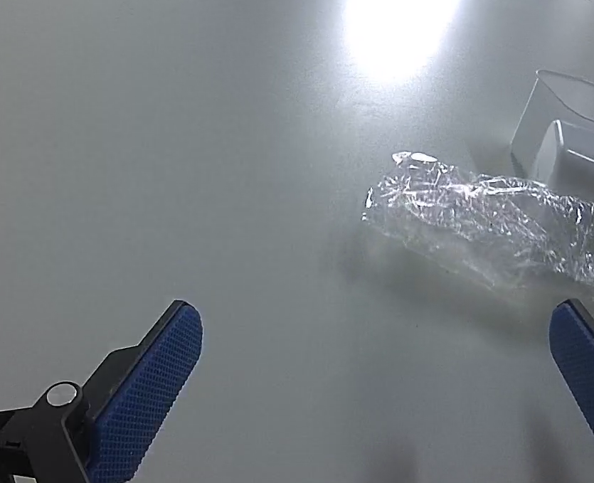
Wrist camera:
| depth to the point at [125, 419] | 7.9 centimeters |
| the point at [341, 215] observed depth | 19.9 centimeters |
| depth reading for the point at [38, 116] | 22.9 centimeters |
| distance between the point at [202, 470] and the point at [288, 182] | 13.7 centimeters |
